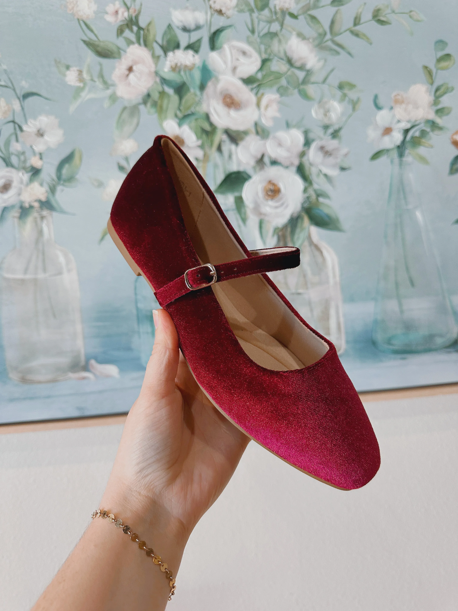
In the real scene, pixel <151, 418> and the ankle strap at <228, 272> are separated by 96 millimeters, point to point.
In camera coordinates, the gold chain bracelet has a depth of 280 millimeters.
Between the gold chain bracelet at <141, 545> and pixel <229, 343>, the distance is 112 millimeters.
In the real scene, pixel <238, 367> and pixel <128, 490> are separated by 88 millimeters, point to point.
